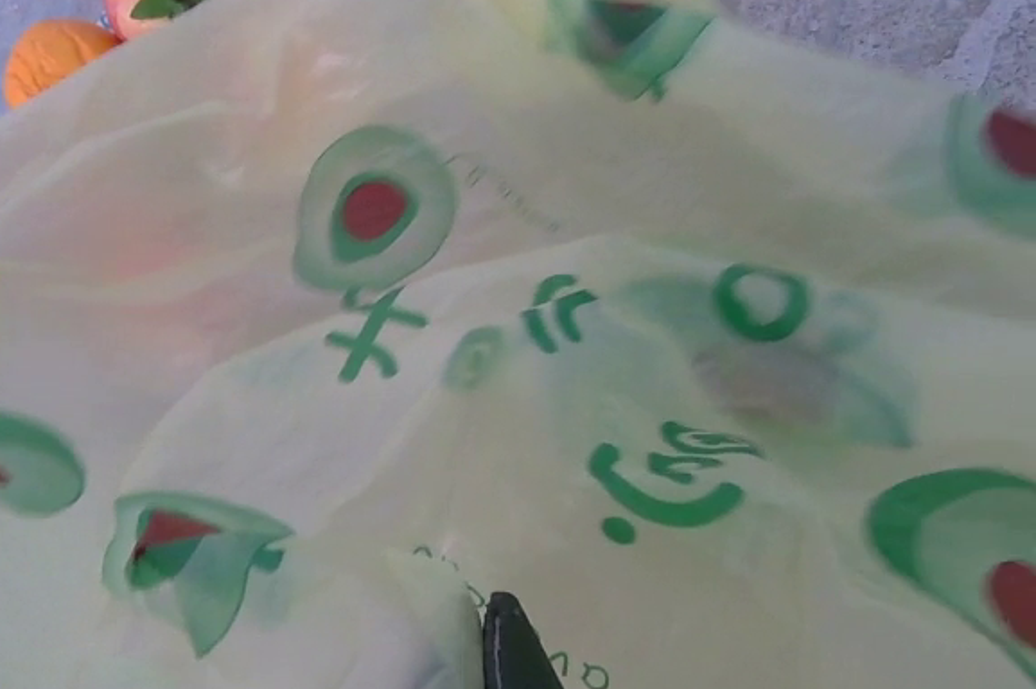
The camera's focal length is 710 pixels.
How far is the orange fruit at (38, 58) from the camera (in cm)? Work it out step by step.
True span ≈ 4.9 cm
Edge pixels: (5, 79), (95, 23)
Span in pixels = √((95 − 5)² + (79 − 23)²) = 106 px
Distance from the camera = focal length × true span ÷ span in pixels = 710 × 4.9 ÷ 106 = 32.8 cm
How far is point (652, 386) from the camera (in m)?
0.188
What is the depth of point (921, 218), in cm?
18.4
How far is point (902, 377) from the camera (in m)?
0.174
